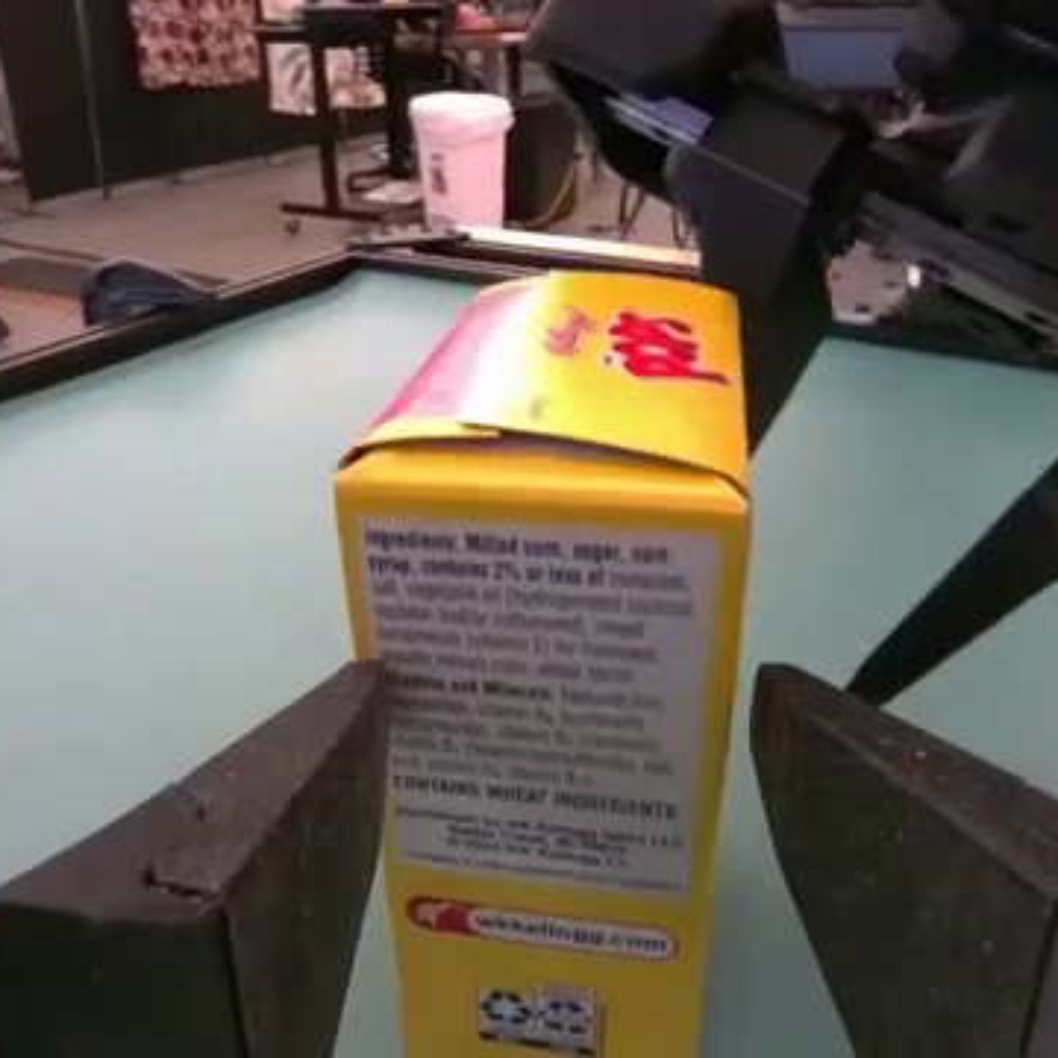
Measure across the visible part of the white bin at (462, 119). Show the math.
Physical span: about 38.6 cm
Edges: (418, 155), (503, 161)
Span in the image = sqrt((503 - 418)^2 + (161 - 155)^2) = 85 px
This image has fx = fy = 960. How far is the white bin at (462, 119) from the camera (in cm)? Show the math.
Distance from the camera = focal length * physical span / span in the image = 960 * 38.6 / 85 = 436.0 cm
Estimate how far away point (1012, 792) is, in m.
0.074
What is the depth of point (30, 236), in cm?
472.6
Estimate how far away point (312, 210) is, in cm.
481.4
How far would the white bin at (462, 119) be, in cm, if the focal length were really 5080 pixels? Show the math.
Distance from the camera = focal length * physical span / span in the image = 5080 * 38.6 / 85 = 2306.9 cm
